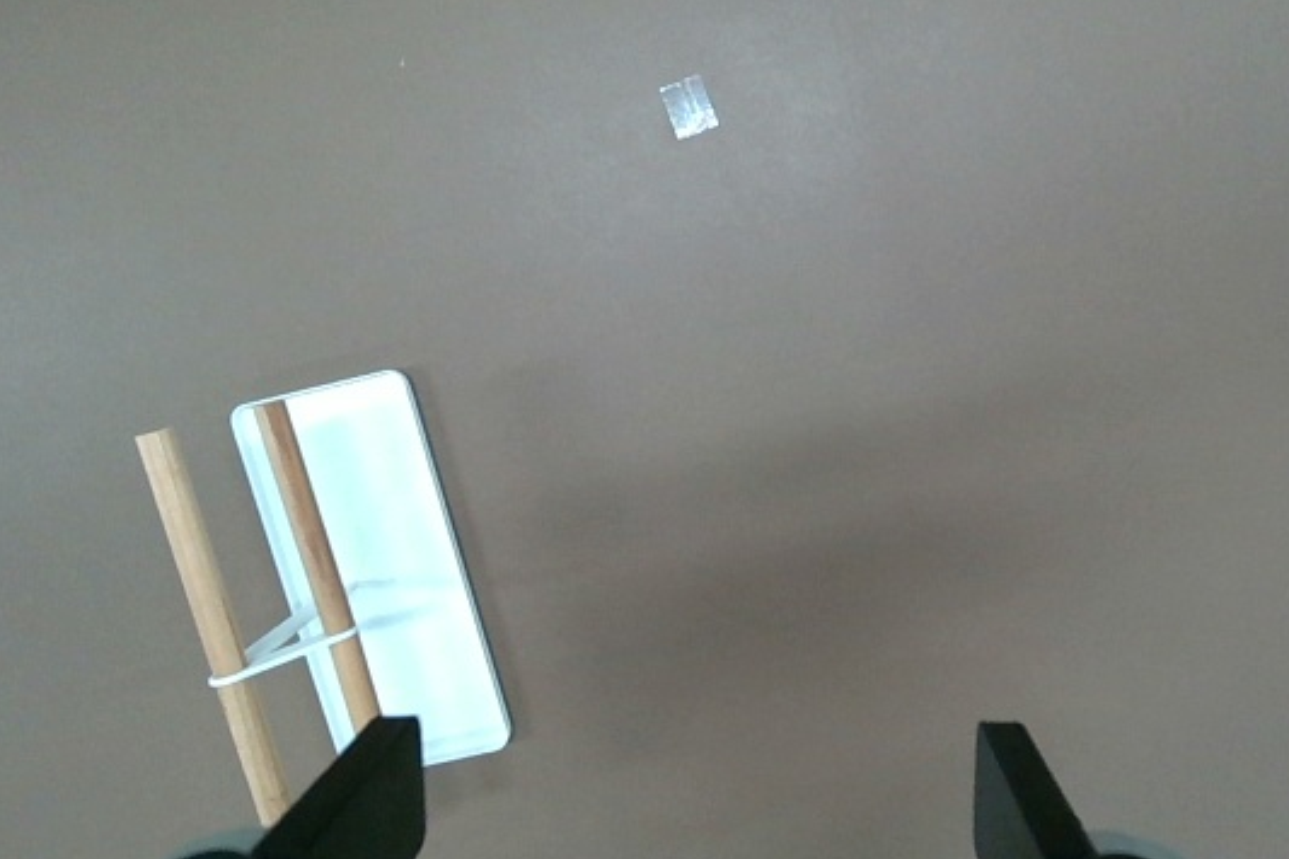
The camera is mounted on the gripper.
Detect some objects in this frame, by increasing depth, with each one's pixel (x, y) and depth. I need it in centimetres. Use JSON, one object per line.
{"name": "wooden stick", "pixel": [206, 594], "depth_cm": 41.9}
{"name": "white zip tie", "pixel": [269, 652], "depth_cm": 44.2}
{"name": "wooden stick", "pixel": [274, 419], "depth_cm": 44.2}
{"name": "small silver tape piece", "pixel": [690, 112], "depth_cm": 52.1}
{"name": "white rectangular board", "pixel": [366, 451], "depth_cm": 54.5}

